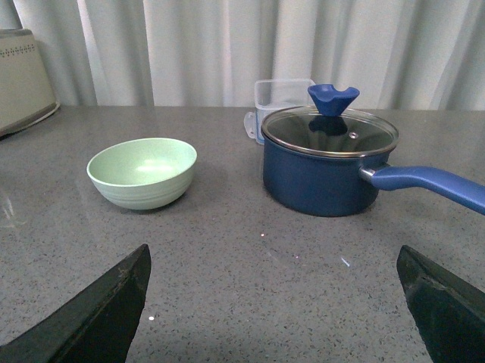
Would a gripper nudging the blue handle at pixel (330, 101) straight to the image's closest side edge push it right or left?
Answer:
Right.
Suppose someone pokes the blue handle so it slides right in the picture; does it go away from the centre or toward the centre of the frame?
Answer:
Away from the centre.
